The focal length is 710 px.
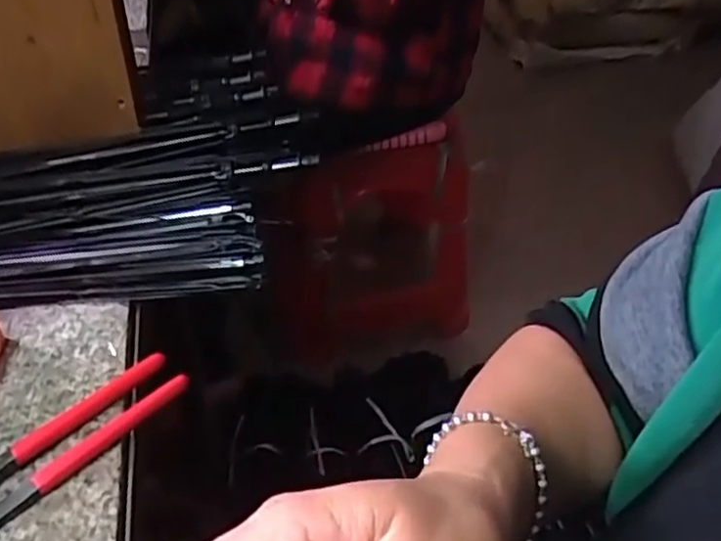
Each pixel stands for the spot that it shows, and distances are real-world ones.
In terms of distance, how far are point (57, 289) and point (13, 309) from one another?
3.4 cm

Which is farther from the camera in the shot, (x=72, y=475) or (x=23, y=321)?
(x=23, y=321)

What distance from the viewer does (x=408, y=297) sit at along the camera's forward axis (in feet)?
4.587

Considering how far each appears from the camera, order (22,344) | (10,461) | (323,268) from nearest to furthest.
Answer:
(10,461) → (22,344) → (323,268)

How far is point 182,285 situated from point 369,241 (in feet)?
3.111

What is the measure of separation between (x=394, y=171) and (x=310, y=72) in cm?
29.9

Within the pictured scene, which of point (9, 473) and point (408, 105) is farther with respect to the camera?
point (408, 105)

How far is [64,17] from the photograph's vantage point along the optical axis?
1.718 ft

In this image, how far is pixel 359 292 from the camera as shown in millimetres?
1351

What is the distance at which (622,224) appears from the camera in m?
1.983

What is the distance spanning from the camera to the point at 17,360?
1.495 ft

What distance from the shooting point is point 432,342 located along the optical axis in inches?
59.23

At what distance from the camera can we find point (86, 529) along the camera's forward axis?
37.6 cm

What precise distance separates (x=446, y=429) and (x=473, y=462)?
0.042m

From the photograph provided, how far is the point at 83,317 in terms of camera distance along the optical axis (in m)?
0.482

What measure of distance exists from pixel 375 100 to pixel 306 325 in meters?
0.461

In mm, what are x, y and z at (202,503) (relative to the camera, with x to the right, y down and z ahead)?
(-236, 347, 1034)

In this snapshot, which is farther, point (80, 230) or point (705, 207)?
point (80, 230)

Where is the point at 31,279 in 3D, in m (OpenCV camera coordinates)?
(-0.241, 0.006, 0.499)

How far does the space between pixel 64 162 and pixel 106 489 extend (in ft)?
0.939

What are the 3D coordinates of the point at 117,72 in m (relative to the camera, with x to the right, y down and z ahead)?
(-0.201, -0.164, 0.571)

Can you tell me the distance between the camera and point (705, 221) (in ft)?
1.110

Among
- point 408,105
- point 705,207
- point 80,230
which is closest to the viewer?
point 705,207
